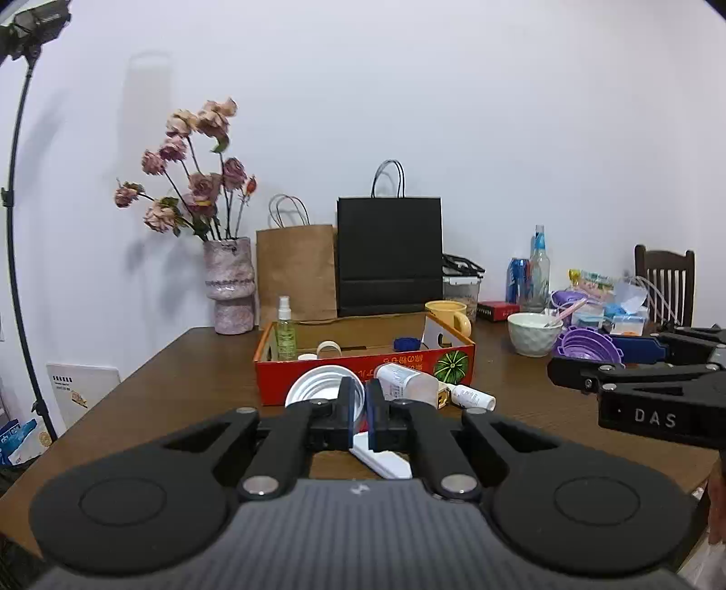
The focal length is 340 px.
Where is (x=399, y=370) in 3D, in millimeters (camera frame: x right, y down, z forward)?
(50, 87, 433)

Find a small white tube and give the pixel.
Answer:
(474, 397)

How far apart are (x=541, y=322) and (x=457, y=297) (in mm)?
244

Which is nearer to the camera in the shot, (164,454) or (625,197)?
(164,454)

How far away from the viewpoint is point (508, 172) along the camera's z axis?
2.932ft

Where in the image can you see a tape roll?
(328, 349)

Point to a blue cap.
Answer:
(405, 343)

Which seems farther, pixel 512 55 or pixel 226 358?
pixel 512 55

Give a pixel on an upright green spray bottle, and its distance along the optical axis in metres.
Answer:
(285, 333), 0.607 metres

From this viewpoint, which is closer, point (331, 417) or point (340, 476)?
point (331, 417)

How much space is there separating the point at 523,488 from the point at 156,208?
2.652ft

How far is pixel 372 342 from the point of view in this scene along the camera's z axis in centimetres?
71.1

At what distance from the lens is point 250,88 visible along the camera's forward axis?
79.5 centimetres

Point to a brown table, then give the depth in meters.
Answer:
(181,363), 0.622 meters

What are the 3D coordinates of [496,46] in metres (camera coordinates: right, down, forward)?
(0.437, -0.830, 0.802)

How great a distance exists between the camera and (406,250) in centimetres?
81.0

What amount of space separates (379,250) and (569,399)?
0.540 metres

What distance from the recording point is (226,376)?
1.862ft

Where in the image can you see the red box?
(363, 376)

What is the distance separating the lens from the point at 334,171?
867 mm

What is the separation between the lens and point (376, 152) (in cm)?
86.3

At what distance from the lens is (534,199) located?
2.999 ft

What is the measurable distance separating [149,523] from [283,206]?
2.963 feet
